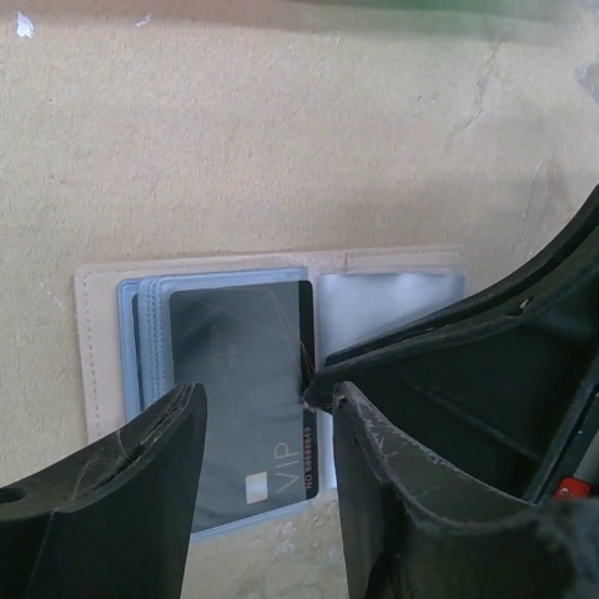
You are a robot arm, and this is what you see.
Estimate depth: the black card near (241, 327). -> 20.0 centimetres
